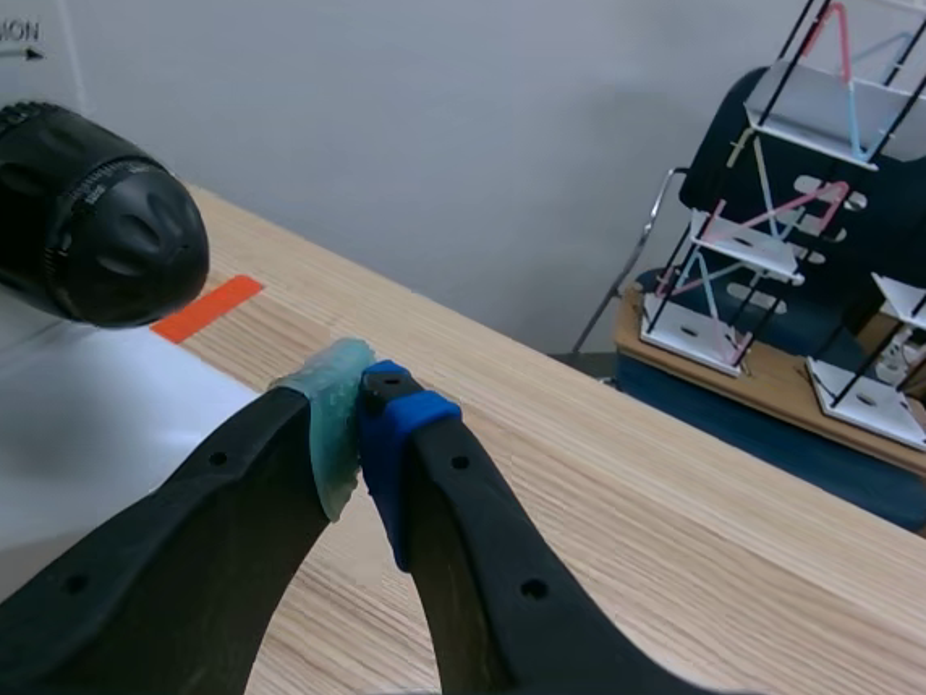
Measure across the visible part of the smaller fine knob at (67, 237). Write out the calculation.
True size ≈ 5.3 cm
Edges: (32, 305), (119, 137)
Size in the image = √((119 − 32)² + (305 − 137)²) = 189 px
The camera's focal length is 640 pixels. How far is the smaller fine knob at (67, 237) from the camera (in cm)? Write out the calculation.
Depth = focal length × true size ÷ size in the image = 640 × 5.3 ÷ 189 = 17.9 cm
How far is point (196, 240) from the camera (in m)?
0.177
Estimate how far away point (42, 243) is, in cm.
16.0
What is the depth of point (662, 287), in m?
1.049
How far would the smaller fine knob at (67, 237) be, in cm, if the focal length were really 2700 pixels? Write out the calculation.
Depth = focal length × true size ÷ size in the image = 2700 × 5.3 ÷ 189 = 75.7 cm
